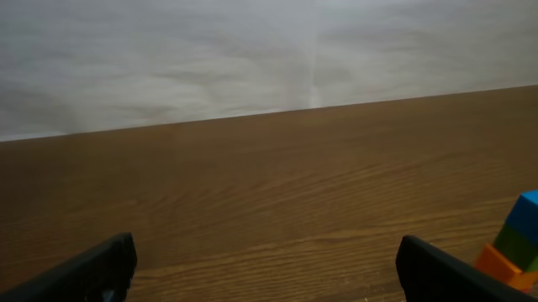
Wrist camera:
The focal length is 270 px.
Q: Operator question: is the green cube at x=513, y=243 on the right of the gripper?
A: yes
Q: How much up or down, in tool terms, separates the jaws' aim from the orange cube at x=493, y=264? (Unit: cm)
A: 11.3 centimetres down
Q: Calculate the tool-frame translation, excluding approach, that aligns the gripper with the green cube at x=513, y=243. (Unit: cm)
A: 19.1 centimetres to the right, 8.5 centimetres down
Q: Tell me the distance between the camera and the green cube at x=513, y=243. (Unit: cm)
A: approximately 21.3 centimetres
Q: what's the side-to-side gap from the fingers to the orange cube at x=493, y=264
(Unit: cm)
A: 18.8 centimetres to the right
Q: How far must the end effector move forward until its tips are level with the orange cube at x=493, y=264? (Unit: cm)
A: approximately 10.3 centimetres
